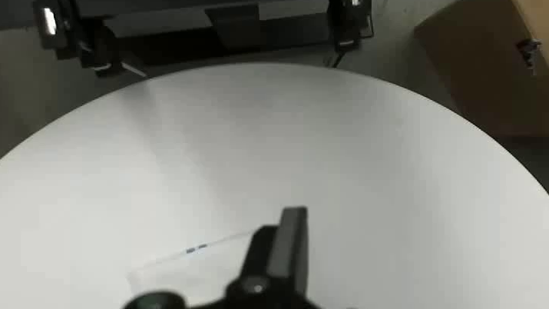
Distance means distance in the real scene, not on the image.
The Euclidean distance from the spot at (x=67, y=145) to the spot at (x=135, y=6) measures 22.3 centimetres.
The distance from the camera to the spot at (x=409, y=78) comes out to 134.4 centimetres.
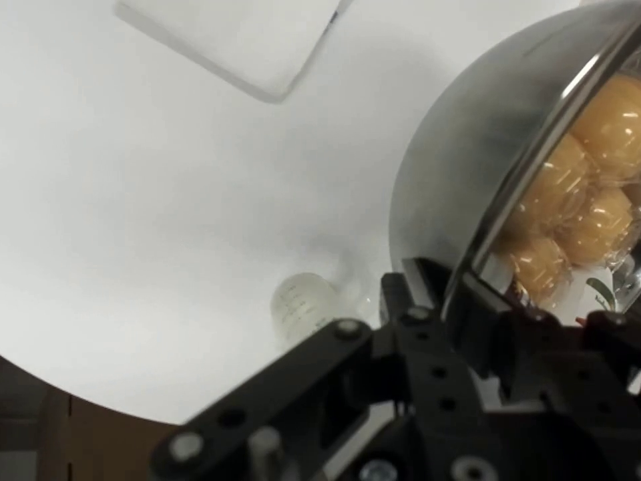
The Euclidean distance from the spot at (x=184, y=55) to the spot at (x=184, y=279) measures 20.9 centimetres.
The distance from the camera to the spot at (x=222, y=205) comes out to 46.4 centimetres.
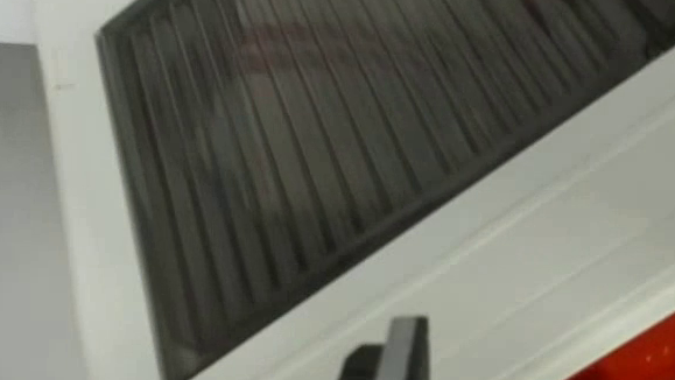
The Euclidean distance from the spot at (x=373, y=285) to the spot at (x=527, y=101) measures 7.5 centimetres.
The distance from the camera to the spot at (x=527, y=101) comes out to 26.7 centimetres.
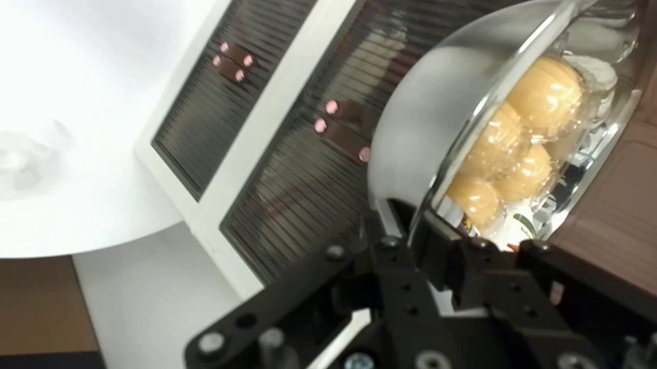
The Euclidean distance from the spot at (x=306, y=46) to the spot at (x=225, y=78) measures 16.2 centimetres.
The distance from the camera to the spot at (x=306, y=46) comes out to 49.2 centimetres.
